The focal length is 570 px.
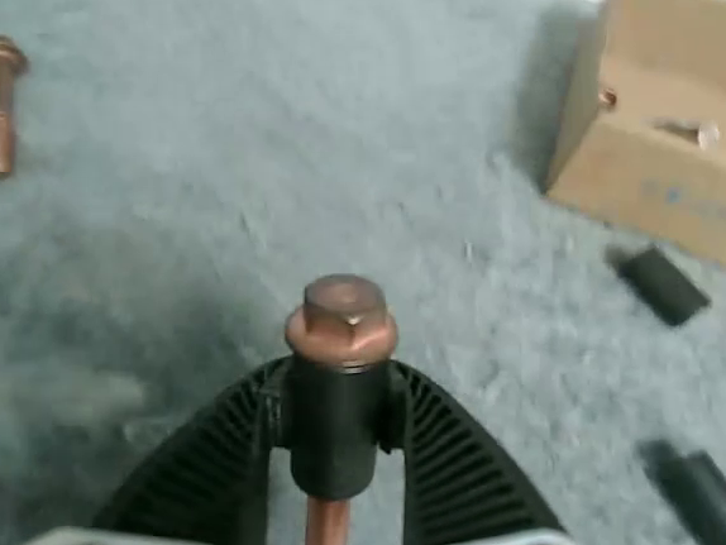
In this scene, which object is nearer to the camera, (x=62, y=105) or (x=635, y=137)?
(x=635, y=137)

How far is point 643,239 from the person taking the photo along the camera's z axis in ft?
0.864

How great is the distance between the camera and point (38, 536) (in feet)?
0.521

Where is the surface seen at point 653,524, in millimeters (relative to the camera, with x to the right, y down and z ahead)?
(96, 83, 190)

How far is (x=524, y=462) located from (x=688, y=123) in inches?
9.88

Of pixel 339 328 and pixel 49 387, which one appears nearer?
pixel 339 328

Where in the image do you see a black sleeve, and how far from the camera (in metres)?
(332, 445), 0.116 metres

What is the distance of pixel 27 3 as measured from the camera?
30.2cm

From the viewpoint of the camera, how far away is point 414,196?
0.262 metres

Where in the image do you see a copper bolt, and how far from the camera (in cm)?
(340, 320), 10.8 cm

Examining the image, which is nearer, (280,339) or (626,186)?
(280,339)

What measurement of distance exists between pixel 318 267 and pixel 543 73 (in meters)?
0.208

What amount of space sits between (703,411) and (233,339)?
18.0 cm

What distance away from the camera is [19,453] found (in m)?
0.171

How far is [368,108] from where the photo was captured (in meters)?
0.296

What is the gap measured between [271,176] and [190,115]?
0.173 feet

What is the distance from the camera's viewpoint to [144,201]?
234 millimetres

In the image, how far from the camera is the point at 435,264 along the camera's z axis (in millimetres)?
240

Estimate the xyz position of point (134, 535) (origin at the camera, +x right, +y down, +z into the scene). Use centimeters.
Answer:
(-3.0, 3.4, 7.6)
